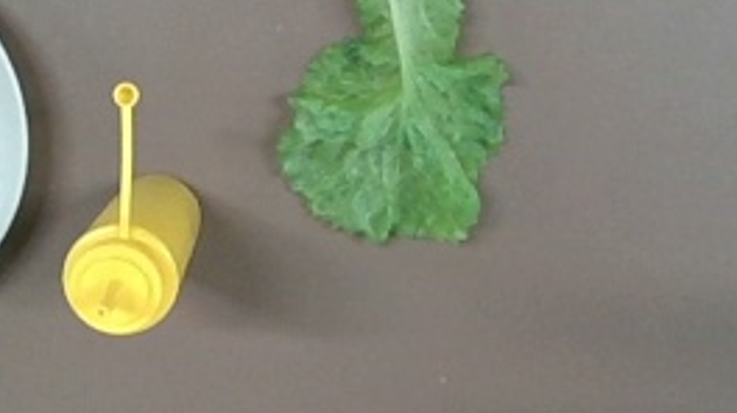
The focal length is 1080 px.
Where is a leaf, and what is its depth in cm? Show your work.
Position in the image: (392, 135)
Edge pixels: (319, 55), (500, 128)
Apparent size = sqrt((500 - 319)^2 + (128 - 55)^2) = 195 px
Physical size ≈ 10.3 cm
Distance from the camera = focal length * physical size / apparent size = 1080 * 10.3 / 195 = 57.0 cm
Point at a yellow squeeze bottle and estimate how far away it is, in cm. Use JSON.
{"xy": [127, 263], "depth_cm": 43.7}
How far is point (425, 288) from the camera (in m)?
0.594
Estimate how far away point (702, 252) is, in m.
0.590
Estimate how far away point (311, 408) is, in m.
0.607
